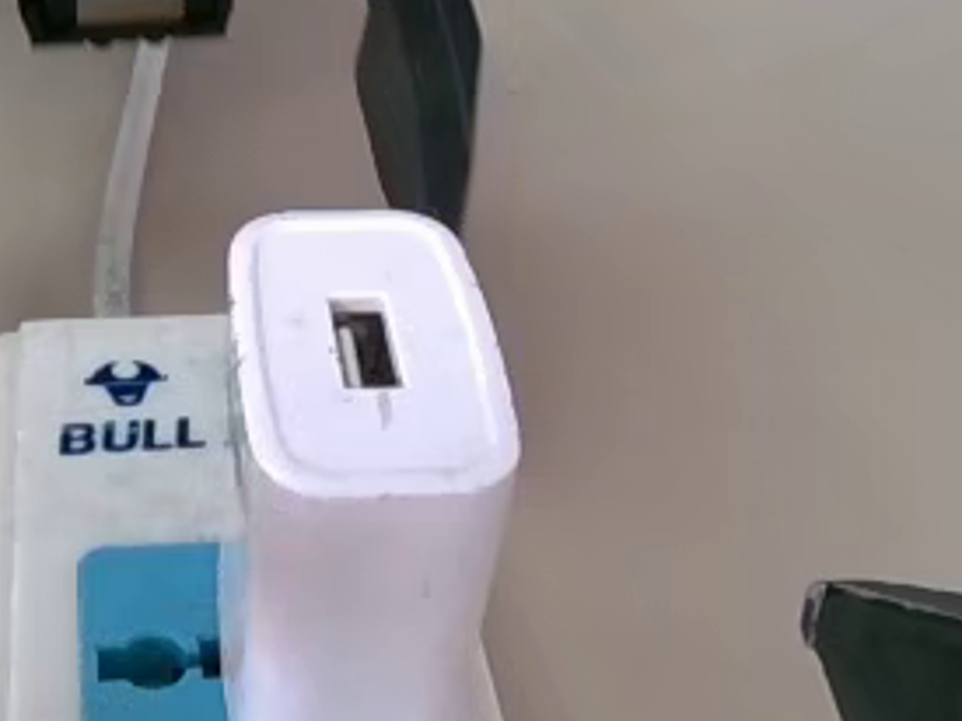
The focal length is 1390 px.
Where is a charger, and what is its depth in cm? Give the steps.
Pixel: (372, 502)
Opposite edges: (243, 505), (505, 505)
Span in the image = 505 - 243 = 262 px
Real span ≈ 2.3 cm
Depth = focal length · real span / span in the image = 1390 · 2.3 / 262 = 12.2 cm
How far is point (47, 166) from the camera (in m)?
0.271
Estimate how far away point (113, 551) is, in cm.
16.2
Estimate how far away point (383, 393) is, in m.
0.123
